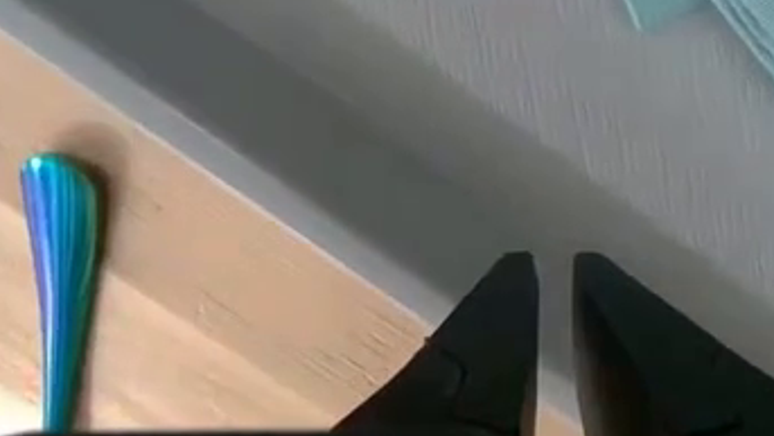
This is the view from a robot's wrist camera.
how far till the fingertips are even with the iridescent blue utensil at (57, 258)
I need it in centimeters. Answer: approx. 5.3 centimeters
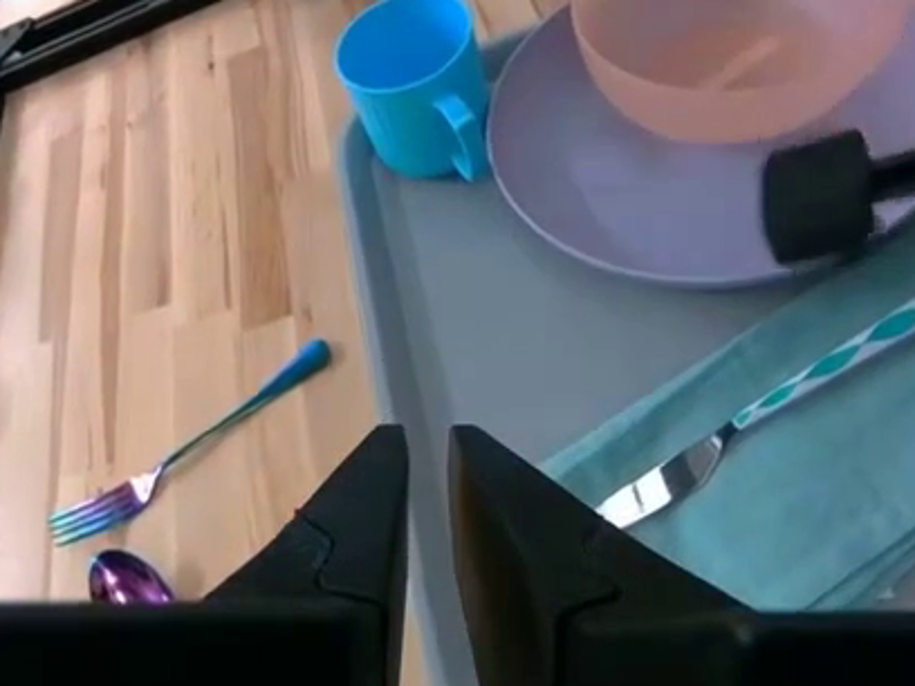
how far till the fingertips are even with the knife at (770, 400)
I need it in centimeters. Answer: approx. 22.1 centimeters
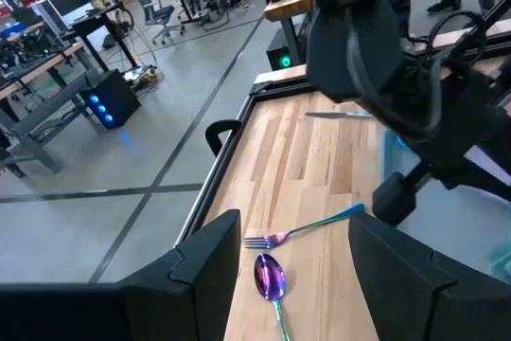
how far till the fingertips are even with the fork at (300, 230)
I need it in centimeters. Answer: approx. 33.9 centimeters
